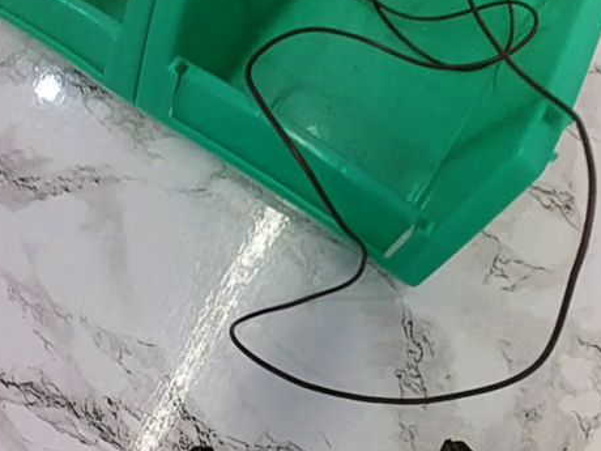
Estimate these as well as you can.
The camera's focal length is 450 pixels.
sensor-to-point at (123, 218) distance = 182 mm.
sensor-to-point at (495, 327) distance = 180 mm.
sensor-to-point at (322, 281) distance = 181 mm.
